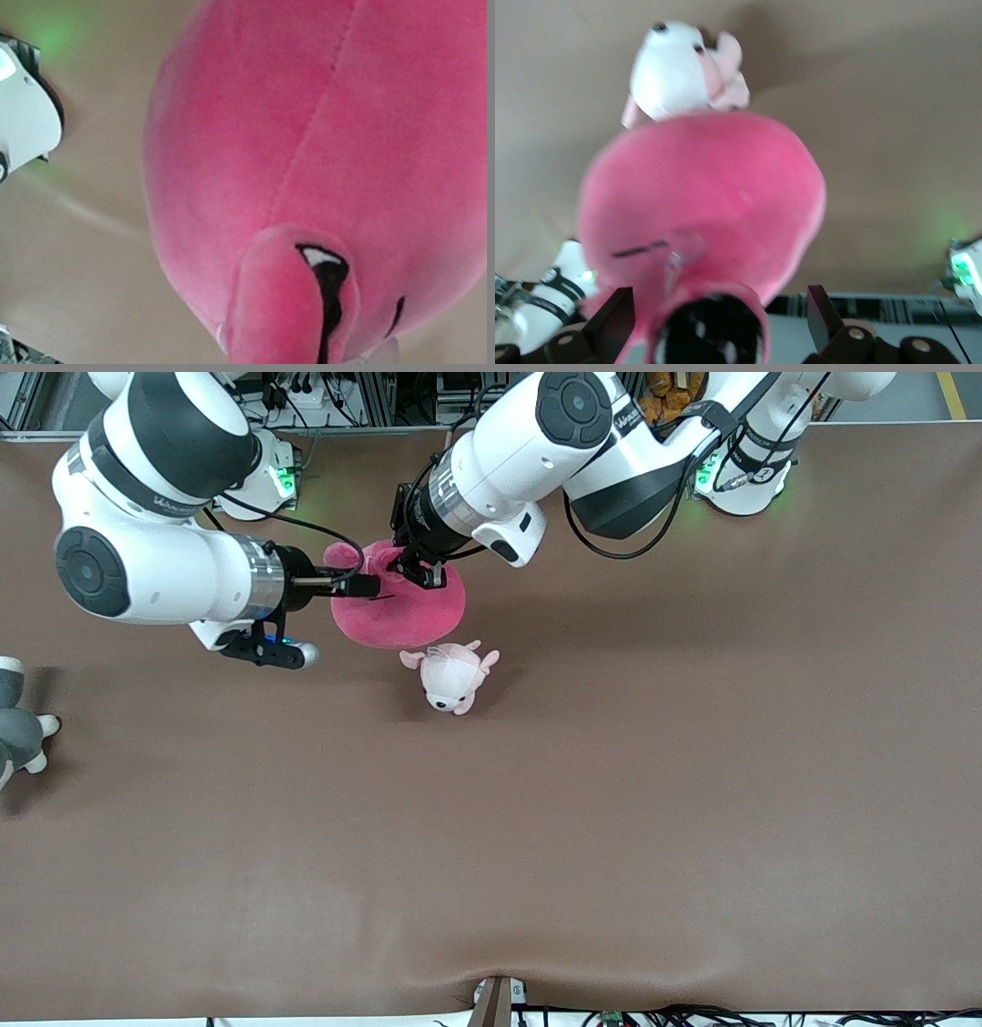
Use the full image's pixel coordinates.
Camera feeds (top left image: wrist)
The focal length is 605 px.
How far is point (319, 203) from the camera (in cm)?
14.6
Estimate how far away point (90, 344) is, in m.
1.100
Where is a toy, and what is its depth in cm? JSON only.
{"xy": [354, 98], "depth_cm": 15.5}
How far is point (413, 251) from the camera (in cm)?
15.5
